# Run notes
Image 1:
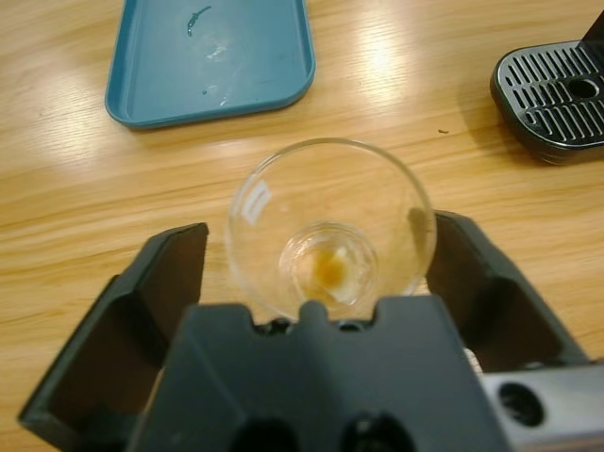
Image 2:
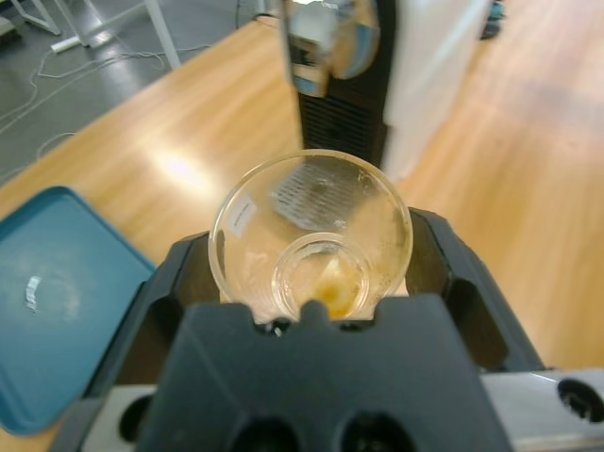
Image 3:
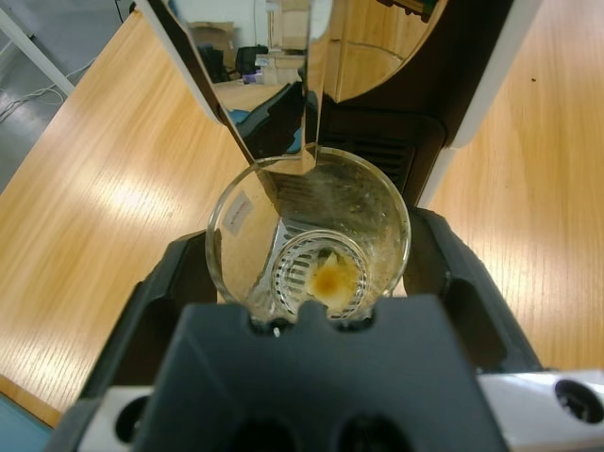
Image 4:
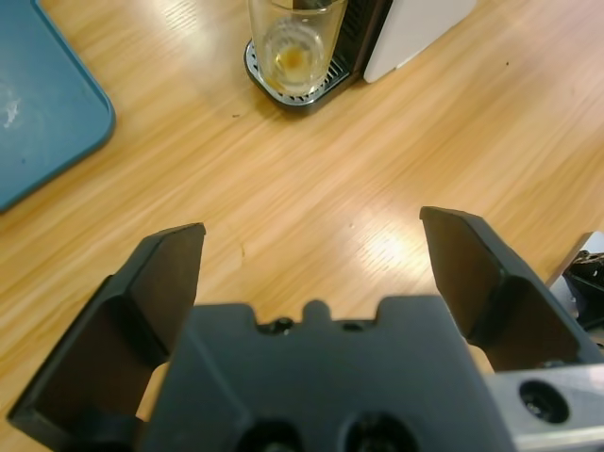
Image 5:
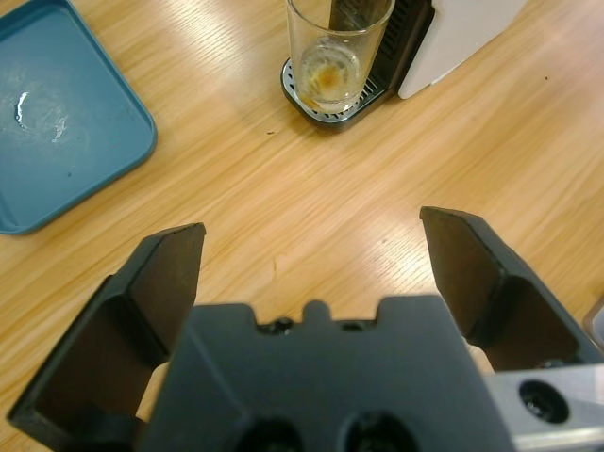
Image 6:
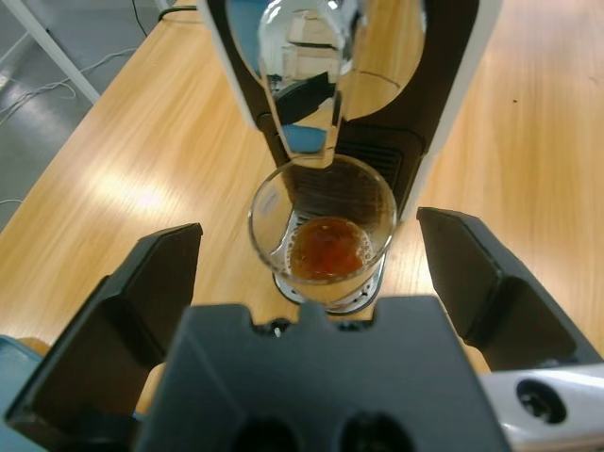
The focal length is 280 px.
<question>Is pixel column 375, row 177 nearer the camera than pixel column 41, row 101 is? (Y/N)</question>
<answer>Y.</answer>
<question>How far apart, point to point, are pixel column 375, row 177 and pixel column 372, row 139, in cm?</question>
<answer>1.8 centimeters.</answer>
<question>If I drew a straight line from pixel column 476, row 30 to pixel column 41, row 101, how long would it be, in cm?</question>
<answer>246.8 centimeters.</answer>
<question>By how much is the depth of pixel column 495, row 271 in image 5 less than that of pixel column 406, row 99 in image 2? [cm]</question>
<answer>12.9 centimeters.</answer>
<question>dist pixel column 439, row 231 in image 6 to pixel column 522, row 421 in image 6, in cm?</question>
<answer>7.1 centimeters.</answer>
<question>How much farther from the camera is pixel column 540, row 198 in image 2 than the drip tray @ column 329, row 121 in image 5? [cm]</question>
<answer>5.2 centimeters.</answer>
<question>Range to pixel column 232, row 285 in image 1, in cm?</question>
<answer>18.0 centimeters.</answer>
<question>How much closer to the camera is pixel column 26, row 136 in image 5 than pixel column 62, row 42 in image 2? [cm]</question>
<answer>188.9 centimeters.</answer>
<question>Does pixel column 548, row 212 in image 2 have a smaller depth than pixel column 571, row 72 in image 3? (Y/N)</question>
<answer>N.</answer>
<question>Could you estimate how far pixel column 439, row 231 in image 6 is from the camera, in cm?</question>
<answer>10.4 centimeters.</answer>
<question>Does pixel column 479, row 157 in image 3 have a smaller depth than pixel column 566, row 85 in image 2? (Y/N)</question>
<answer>Y.</answer>
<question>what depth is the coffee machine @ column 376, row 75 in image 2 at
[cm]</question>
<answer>18.9 centimeters.</answer>
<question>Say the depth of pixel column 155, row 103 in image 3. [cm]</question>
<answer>30.1 centimeters.</answer>
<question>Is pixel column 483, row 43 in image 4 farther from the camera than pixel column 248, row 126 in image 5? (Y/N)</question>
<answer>Y.</answer>
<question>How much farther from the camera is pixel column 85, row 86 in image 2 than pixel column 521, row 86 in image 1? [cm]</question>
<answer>166.0 centimeters.</answer>
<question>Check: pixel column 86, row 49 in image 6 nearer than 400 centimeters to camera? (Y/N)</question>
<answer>Y.</answer>
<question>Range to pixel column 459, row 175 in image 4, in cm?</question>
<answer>29.0 centimeters.</answer>
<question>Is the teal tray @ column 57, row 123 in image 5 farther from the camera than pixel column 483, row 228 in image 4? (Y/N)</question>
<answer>Y.</answer>
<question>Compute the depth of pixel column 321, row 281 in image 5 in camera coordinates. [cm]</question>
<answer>25.2 centimeters.</answer>
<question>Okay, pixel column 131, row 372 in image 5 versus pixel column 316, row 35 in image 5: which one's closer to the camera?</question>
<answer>Pixel column 131, row 372 in image 5.</answer>
